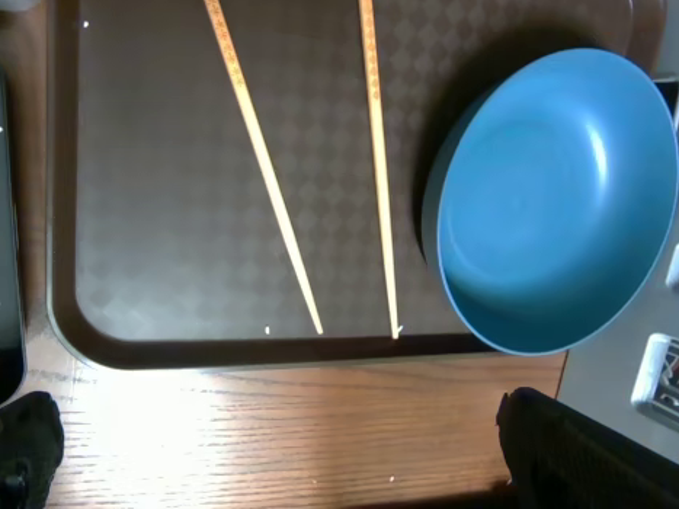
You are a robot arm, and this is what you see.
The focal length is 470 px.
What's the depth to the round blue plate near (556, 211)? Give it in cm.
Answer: around 36.2 cm
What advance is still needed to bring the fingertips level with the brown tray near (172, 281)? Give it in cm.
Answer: around 17.8 cm
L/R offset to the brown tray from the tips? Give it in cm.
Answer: 6.3 cm to the left
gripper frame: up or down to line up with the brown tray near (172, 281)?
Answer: down
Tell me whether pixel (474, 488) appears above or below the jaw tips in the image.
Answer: below
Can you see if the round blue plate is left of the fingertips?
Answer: no
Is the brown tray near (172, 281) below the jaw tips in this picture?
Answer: no
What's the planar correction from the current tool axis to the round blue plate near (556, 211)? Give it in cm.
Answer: 21.5 cm to the right / 6.2 cm down
